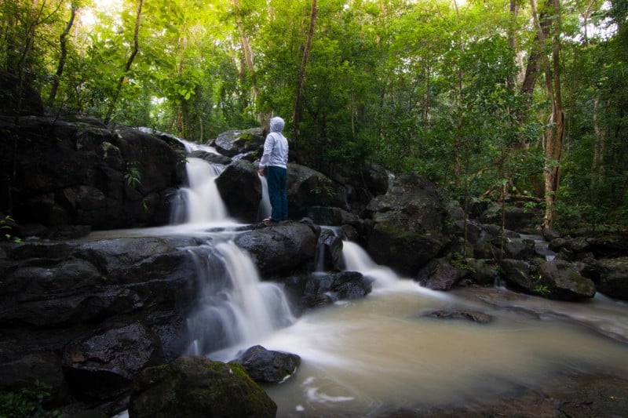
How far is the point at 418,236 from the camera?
824cm

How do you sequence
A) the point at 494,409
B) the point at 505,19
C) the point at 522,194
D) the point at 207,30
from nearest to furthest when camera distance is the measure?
the point at 494,409
the point at 505,19
the point at 522,194
the point at 207,30

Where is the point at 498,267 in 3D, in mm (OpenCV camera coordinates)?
(4466, 1409, 8227)

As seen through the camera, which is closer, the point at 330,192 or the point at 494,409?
the point at 494,409

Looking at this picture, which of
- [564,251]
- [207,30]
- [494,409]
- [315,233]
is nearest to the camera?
[494,409]

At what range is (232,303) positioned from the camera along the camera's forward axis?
5.37 meters

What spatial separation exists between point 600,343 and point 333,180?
874 cm

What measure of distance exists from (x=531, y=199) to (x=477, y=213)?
2366 millimetres

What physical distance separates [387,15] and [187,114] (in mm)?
11014

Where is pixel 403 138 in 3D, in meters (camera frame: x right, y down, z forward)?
(3.25, -2.57, 12.35)

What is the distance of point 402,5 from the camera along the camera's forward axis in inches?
581

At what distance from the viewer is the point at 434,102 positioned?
57.2 ft

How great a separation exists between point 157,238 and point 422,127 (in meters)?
9.01

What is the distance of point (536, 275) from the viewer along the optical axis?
755 centimetres

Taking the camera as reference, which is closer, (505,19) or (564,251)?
(564,251)

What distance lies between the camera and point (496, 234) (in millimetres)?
10164

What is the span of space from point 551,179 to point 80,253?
13.0m

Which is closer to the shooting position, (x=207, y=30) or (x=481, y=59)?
(x=481, y=59)

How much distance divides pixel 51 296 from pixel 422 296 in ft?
21.0

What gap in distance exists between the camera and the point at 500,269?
319 inches

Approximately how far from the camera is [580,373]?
400 cm

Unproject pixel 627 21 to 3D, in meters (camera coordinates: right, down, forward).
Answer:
(8.13, -4.86, 8.79)

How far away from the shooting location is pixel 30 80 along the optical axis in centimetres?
608
